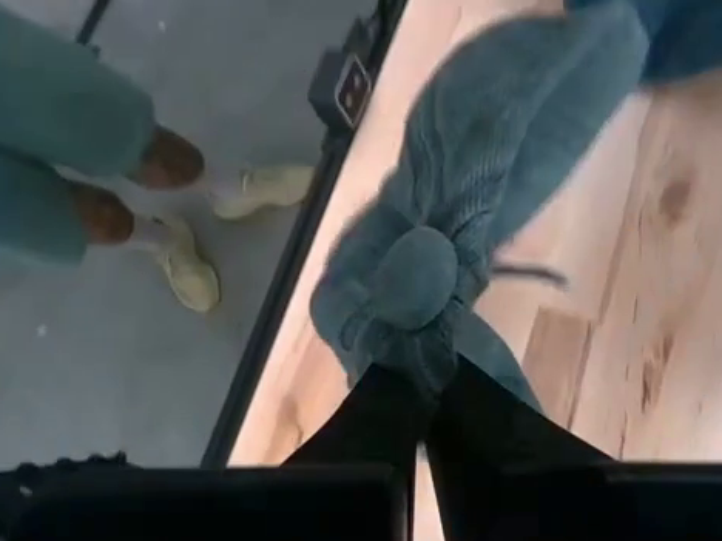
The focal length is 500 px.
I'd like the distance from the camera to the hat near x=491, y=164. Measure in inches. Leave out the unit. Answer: 4.0
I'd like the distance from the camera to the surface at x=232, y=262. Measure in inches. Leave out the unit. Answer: 54.0
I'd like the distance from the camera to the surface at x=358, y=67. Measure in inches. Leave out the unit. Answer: 15.7
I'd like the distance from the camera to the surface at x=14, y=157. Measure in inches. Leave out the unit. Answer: 28.8
